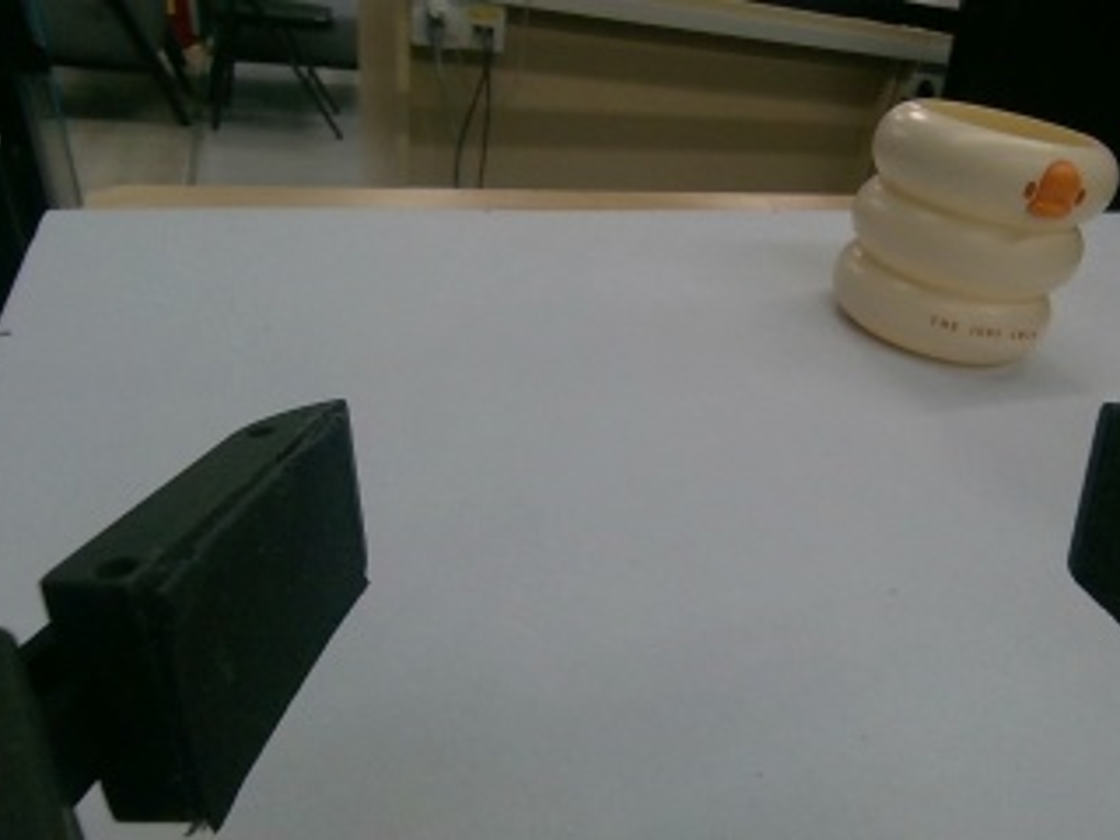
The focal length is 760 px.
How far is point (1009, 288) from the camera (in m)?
0.322
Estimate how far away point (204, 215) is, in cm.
37.2
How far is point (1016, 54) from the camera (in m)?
1.438
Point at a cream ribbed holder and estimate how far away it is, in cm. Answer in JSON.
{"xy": [988, 183], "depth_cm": 30.2}
